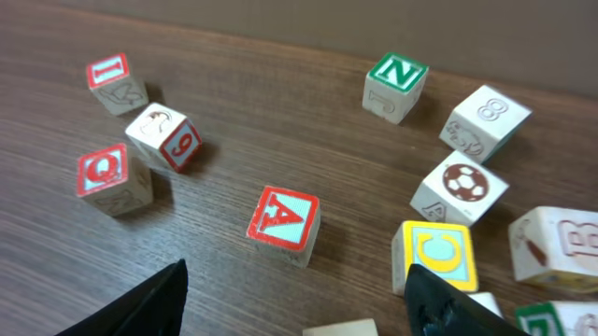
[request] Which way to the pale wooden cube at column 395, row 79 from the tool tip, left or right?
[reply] Right
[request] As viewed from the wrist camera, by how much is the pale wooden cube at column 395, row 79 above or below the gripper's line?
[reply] 42 millimetres up
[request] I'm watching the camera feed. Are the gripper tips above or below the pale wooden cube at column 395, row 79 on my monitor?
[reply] Below
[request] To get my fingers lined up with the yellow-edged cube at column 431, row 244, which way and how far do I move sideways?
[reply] 60 millimetres right
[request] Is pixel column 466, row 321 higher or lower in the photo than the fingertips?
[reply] Lower
